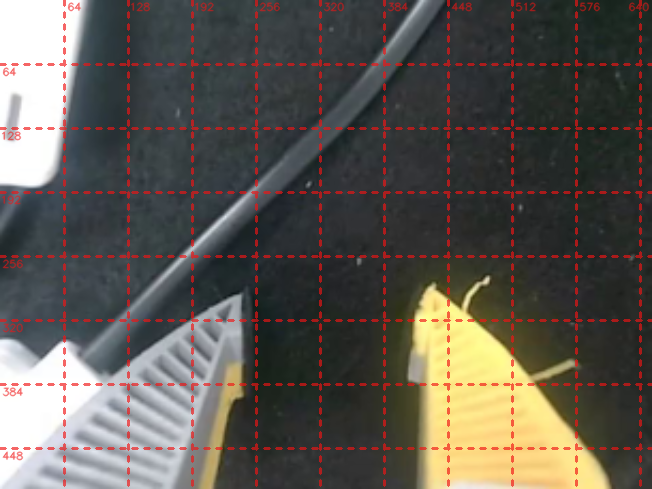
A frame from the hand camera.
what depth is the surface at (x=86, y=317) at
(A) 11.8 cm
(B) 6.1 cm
A
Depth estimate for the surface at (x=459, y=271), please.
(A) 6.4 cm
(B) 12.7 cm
B
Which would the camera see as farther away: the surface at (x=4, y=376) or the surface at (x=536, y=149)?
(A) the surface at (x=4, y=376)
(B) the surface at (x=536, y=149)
B
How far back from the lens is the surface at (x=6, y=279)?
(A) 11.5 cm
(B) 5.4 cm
A
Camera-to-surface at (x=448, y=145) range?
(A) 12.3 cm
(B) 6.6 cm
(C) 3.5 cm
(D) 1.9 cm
A
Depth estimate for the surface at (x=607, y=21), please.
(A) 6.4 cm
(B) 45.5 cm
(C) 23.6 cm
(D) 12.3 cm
D
